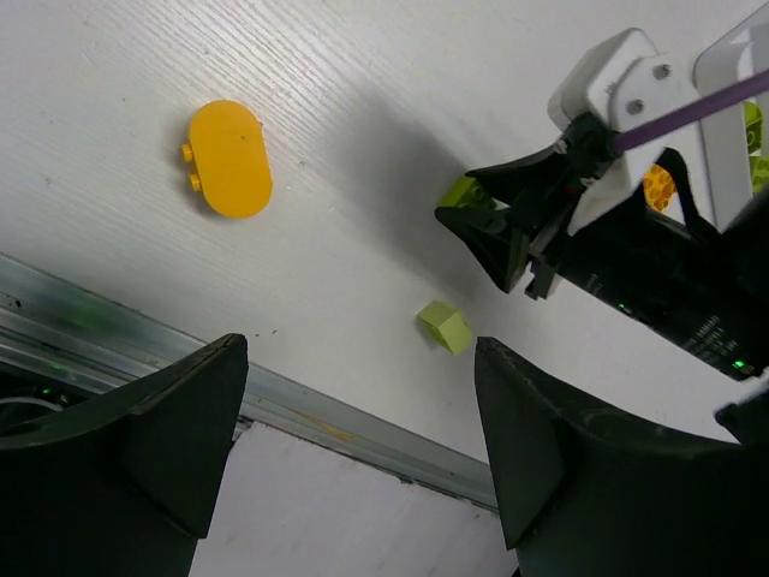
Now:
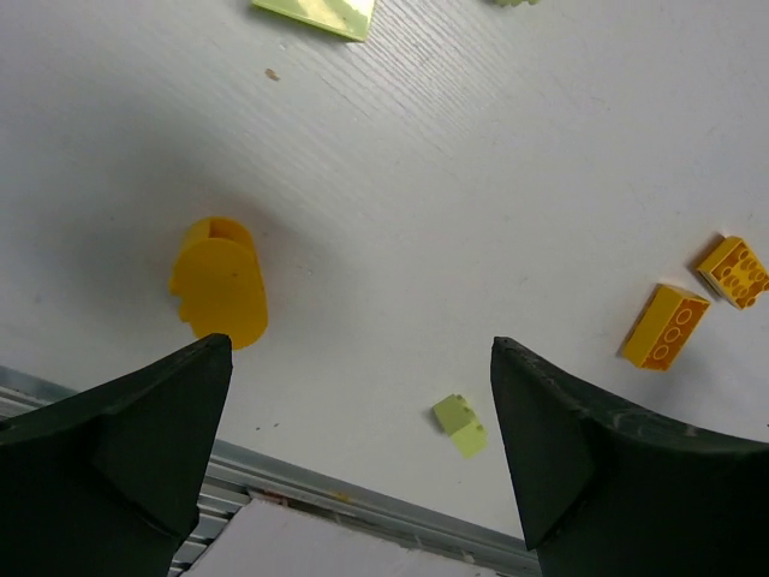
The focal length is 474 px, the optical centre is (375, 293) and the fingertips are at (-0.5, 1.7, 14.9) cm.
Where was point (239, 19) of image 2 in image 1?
out of view
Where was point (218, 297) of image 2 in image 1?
[228, 163]
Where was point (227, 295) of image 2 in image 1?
[236, 160]
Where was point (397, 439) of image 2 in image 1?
[388, 351]
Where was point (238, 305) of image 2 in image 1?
[246, 172]
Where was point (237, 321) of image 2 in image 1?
[245, 189]
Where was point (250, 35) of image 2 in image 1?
out of view
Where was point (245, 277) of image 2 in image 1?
[251, 141]
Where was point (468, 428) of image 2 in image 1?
[454, 320]
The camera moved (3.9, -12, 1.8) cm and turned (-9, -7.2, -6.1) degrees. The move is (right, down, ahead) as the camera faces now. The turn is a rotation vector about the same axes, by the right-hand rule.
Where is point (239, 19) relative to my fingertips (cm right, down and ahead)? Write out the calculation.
Match in image 1: out of view, so can't triangulate
Depth ≈ 20.7 cm
Right of the camera = (x - centre x) × depth / focal length = (239 - 375) × 20.7 / 474 = -5.9 cm
Down from the camera = (y - centre y) × depth / focal length = (19 - 293) × 20.7 / 474 = -12.0 cm
Offset = (right, down, depth) - fingertips = (-5.9, -12.0, 20.7) - (-0.5, 1.7, 14.9) = (-5.4, -13.7, 5.8) cm
Between the fingers? no
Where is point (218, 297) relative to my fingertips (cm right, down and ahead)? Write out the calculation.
Match in image 1: (228, 163)
Lens distortion: small
Corrected for the turn = (228, 163) rotated by (9, 7.2, 6.1) degrees = (303, 71)
Shift in y = 71 - 297 = -226 px
Pixels from centre = 71 - 293 = -222 px
Depth = (focal length × move down - pixels from centre × move ahead) / shift = (474 × (-12) - (-222) × 1.8) / (-226) = (-5688 - (-399.6)) / (-226) = -5288.4 / (-226) = 23.4 cm
Right of the camera = (x - centre x) × depth / focal length = (218 - 375) × 23.4 / 474 = -7.8 cm
Down from the camera = (y - centre y) × depth / focal length = (297 - 293) × 23.4 / 474 = 0.2 cm
Offset = (right, down, depth) - fingertips = (-7.8, 0.2, 23.4) - (-0.5, 1.7, 14.9) = (-7.3, -1.5, 8.5) cm
Between the fingers? no
